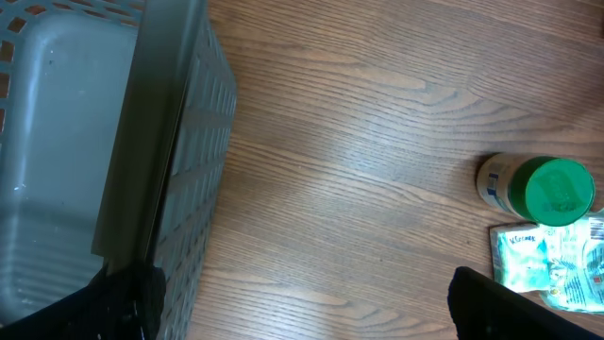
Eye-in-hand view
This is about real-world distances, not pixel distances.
The segment joining the spot at (474, 25) and the spot at (583, 291) has a length of 32.8 cm.
From the camera's viewpoint, the farther of the spot at (136, 76) and the spot at (513, 283) is the spot at (513, 283).
The vector from the spot at (136, 76) to the spot at (295, 124) has a length of 27.5 cm.
The spot at (474, 25) has a depth from the camera of 35.3 cm.
The depth of the spot at (147, 134) is 9.7 cm.
From the look of it, the spot at (566, 56) is 35.5 cm from the camera.
Looking through the camera, the spot at (583, 291) is about 34.5 cm away.
